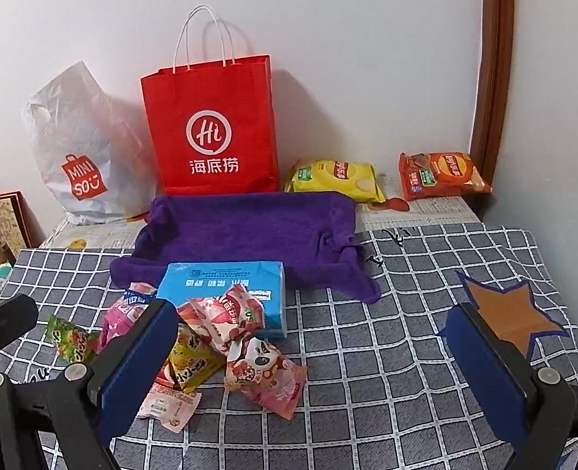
**Question:** So how far away from us is the surface at (x=68, y=131) in this picture in centimeters?
**Answer:** 47.8

**Question:** Judging by depth only, is the surface at (x=209, y=226) nearer to the viewer than the surface at (x=189, y=291)? Yes or no?
**Answer:** no

**Question:** Find the distance between the surface at (x=483, y=167) and the camera. In centimeters, please.
**Answer:** 66.8

**Question:** Give me the depth of the surface at (x=133, y=235). In centimeters, please.
**Answer:** 58.1

**Question:** Tell me the distance from the camera to the surface at (x=110, y=84). In centimeters, please.
**Answer:** 59.0

**Question:** what is distance of the surface at (x=206, y=188) to the camera
In centimeters, please.
**Answer:** 61.9

